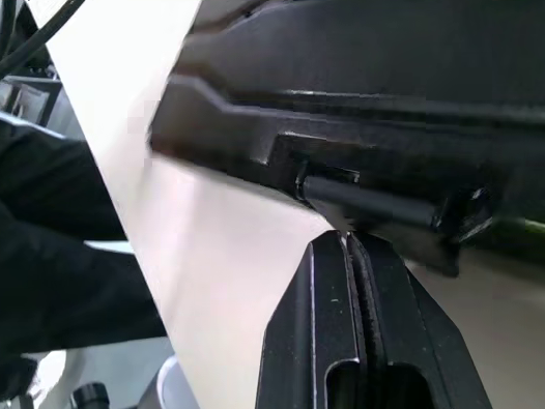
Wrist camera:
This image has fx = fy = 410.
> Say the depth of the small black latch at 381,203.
The small black latch at 381,203 sits about 74 millimeters away.
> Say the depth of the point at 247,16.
The point at 247,16 sits about 119 millimeters away.
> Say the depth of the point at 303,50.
The point at 303,50 sits about 102 millimeters away.
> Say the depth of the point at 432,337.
The point at 432,337 sits about 60 millimeters away.
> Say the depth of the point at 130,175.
The point at 130,175 sits about 204 millimeters away.
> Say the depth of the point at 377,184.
The point at 377,184 sits about 76 millimeters away.
